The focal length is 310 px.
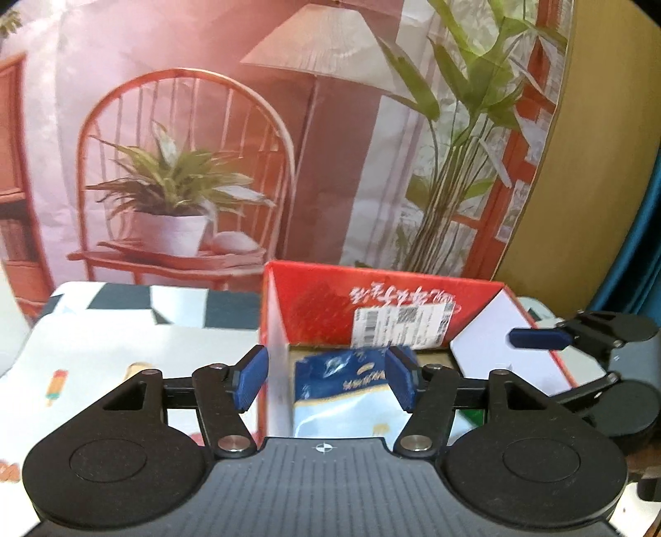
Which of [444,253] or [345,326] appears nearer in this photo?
[345,326]

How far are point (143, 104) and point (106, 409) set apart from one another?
0.49 meters

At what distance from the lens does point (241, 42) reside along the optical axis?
1.144ft

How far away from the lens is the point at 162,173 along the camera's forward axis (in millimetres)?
448

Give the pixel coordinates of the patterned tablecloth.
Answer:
(124,331)

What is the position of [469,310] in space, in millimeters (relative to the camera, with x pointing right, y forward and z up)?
(192, 379, -44)

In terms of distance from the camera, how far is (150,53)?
0.32m

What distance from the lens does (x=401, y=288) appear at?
1.129 ft

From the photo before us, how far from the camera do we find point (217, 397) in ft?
0.26

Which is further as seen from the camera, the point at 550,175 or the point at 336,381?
the point at 550,175

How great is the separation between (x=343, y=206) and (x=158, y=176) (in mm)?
336

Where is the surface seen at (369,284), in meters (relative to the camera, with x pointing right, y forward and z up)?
(0.049, 0.336, -0.008)

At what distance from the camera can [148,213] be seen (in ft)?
1.59

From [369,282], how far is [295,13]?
0.41 metres

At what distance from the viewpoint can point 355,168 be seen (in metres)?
0.51

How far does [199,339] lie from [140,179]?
30.3 cm

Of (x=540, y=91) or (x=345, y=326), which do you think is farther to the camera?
(x=540, y=91)

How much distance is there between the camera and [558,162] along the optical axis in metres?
0.50
